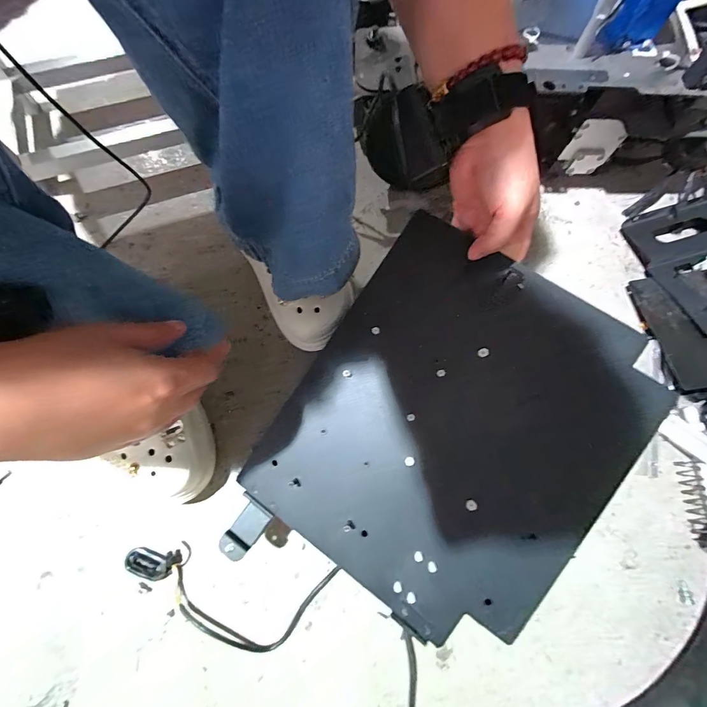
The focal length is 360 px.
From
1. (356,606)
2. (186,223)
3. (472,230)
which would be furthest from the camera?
(186,223)

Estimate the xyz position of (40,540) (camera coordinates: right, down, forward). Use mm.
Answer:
(-369, 220, 421)

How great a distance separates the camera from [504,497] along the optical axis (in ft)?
1.058

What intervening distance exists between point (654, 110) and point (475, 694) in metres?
0.754

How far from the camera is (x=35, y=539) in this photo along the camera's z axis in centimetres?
42.1

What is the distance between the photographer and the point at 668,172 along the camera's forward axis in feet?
1.855

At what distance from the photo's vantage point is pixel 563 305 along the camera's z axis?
330mm

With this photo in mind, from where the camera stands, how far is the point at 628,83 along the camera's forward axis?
0.410 m

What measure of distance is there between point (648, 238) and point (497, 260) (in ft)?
1.222

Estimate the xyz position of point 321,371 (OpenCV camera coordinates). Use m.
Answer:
(-0.032, 0.018, 0.363)

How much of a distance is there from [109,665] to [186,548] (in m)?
0.130

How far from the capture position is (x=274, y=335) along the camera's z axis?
1.626 ft

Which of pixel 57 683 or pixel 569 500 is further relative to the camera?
pixel 57 683

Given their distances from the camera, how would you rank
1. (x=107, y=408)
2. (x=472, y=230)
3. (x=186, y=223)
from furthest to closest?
(x=186, y=223), (x=472, y=230), (x=107, y=408)

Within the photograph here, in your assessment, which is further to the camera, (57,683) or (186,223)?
(186,223)

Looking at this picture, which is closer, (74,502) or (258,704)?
(258,704)

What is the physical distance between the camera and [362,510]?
0.340 m

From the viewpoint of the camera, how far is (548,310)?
331mm

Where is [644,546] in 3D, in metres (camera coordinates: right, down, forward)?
(0.349, 0.232, 0.429)

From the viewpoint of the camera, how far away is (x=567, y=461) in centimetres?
31.8

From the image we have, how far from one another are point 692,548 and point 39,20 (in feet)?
4.626

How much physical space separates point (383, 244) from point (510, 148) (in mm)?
280

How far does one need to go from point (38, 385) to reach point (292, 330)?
287 millimetres
